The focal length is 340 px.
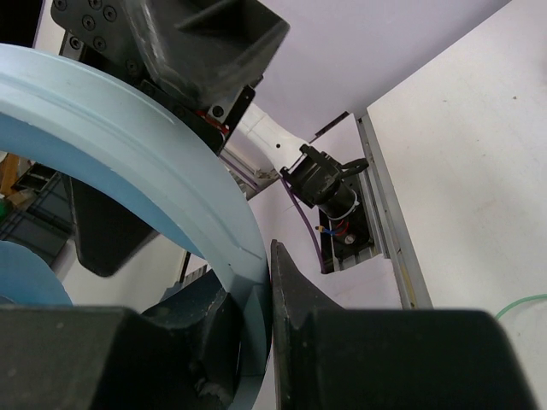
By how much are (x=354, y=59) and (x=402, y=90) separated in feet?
0.409

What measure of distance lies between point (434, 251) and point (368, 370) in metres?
0.456

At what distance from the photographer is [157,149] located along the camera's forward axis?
0.281ft

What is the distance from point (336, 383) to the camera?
0.032 meters

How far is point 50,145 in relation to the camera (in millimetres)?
102

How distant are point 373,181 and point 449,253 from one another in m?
0.229

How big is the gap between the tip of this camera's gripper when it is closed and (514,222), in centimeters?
37.0

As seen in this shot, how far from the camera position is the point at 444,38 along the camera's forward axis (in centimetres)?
68.5

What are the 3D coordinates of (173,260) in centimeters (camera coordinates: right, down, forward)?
(-72.2, 36.5, 239.8)

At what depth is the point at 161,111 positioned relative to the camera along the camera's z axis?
0.099 meters

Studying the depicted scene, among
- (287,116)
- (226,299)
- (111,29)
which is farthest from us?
(287,116)

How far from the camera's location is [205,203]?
9.1cm

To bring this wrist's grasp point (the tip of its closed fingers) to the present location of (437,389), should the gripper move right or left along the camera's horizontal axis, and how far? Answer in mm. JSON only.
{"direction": "right", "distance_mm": 21}

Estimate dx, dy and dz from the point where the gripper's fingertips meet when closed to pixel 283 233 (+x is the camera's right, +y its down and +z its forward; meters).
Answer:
(0.027, 0.034, 0.578)

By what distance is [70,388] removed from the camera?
2.9cm

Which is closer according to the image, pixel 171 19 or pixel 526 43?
pixel 171 19

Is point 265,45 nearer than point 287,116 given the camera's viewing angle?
Yes

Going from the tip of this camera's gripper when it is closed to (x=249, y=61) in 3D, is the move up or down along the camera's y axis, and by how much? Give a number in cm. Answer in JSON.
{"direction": "up", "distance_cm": 6.2}

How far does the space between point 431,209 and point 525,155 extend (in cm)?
13.0

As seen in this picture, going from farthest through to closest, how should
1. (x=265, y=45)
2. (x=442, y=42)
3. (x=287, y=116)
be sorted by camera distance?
1. (x=287, y=116)
2. (x=442, y=42)
3. (x=265, y=45)

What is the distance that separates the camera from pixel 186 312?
71 millimetres

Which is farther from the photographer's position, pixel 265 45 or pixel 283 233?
pixel 283 233

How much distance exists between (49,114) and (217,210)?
46 mm

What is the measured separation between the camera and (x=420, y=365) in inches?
1.22

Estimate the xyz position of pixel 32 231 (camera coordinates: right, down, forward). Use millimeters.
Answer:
(-1294, 113, 1777)

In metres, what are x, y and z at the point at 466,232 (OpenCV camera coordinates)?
(0.243, 0.029, 0.419)

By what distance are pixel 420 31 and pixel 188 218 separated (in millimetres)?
770
